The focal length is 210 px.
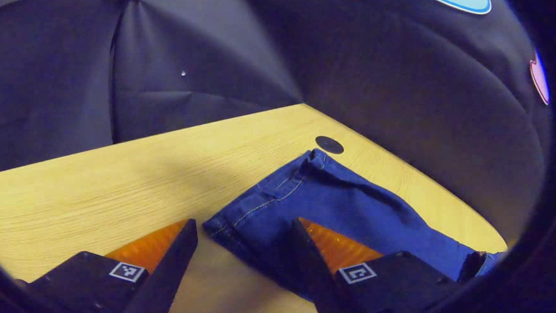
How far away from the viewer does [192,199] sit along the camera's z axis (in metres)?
0.17

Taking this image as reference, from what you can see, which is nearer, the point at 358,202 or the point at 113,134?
the point at 358,202

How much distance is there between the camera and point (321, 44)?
32.3 centimetres

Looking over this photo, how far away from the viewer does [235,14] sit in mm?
333

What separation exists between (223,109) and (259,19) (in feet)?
0.85

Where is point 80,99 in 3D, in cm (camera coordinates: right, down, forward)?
(-43.1, -13.0, 27.2)

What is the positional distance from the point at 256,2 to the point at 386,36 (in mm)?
281

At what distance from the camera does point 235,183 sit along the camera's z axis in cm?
20.2

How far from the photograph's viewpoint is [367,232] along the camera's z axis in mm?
173

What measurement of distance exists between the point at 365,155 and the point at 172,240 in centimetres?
32.9

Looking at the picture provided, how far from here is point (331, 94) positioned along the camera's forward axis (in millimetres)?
393

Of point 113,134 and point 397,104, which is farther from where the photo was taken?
point 113,134

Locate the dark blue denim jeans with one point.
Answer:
(337, 213)

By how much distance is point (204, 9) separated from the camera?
1.018 feet

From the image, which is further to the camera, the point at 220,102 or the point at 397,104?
the point at 220,102

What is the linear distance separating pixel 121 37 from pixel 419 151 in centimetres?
68.8

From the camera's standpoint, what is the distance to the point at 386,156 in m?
0.36

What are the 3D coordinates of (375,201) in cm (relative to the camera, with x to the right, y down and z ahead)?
(10.8, 5.7, 20.2)
